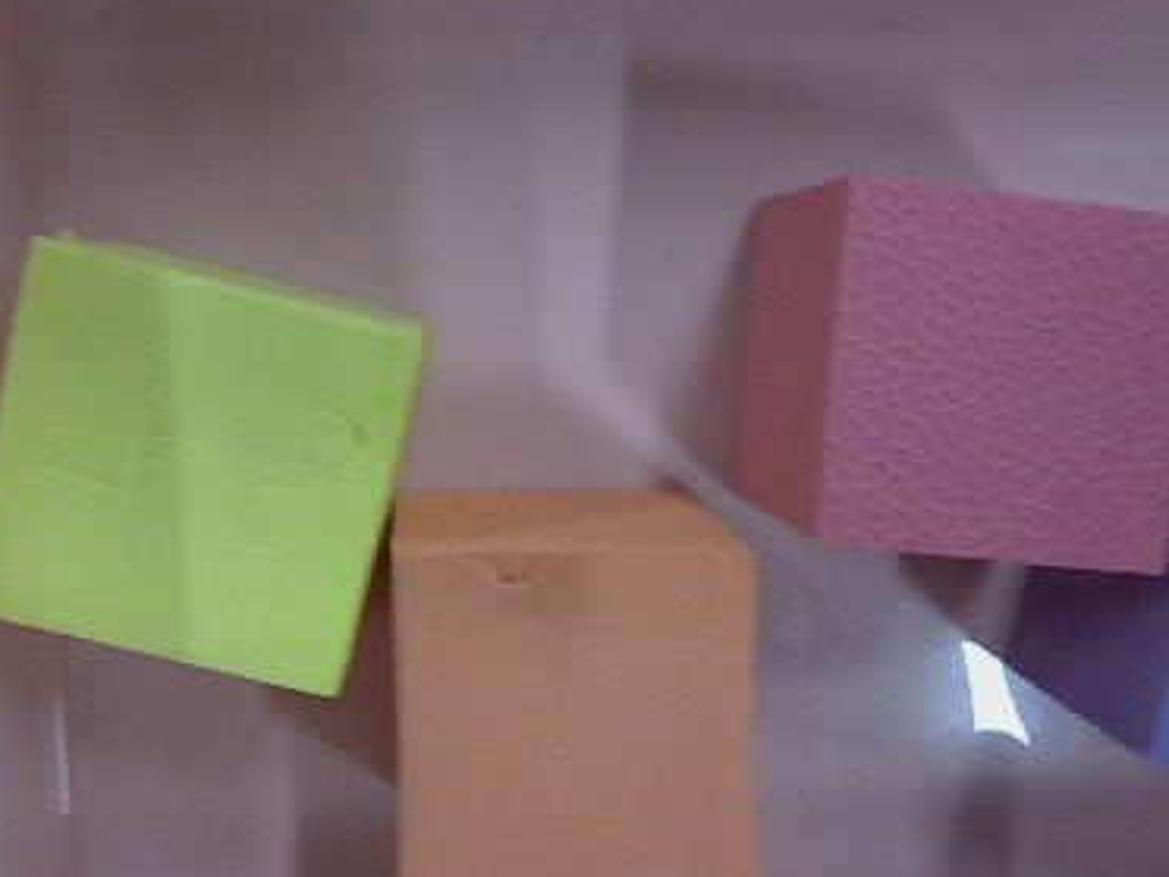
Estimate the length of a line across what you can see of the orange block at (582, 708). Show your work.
Physical size: about 5.8 cm
Edge pixels: (401, 713), (752, 705)
Size in the image = sqrt((752 - 401)^2 + (713 - 705)^2) = 351 px
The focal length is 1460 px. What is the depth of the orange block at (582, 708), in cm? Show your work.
Depth = focal length * physical size / size in the image = 1460 * 5.8 / 351 = 24.1 cm
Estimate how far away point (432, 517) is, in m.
0.27
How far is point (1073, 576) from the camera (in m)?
0.29
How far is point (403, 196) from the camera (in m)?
0.29
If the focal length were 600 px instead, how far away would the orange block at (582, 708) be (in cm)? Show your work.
Depth = focal length * physical size / size in the image = 600 * 5.8 / 351 = 9.9 cm
